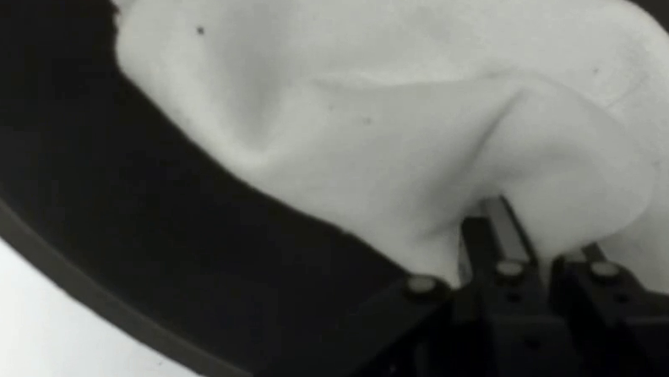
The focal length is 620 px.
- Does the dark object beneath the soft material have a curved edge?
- Yes, it does.
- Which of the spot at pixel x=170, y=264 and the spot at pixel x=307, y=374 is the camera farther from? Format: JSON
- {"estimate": "spot at pixel x=170, y=264"}
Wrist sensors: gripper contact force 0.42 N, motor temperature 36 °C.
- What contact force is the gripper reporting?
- 0.42 N
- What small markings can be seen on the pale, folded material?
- A few small dark specks
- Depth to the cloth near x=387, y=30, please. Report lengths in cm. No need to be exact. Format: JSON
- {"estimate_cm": 14}
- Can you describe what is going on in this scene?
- A dark gripper is at a soft, pale, folded piece of material that looks like cloth. The material lies over a dark object with a curved rim, which rests on a bright, pale surface.
